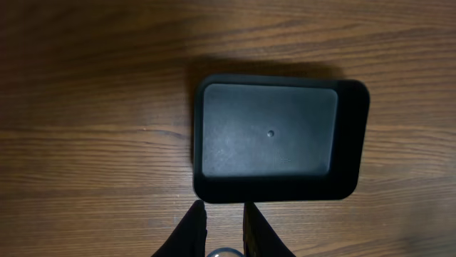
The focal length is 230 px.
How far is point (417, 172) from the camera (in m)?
0.316
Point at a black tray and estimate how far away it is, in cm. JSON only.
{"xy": [353, 143], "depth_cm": 25.9}
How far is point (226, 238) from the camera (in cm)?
29.5
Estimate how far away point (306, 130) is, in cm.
28.2
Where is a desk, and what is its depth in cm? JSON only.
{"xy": [86, 157], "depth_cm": 25.6}
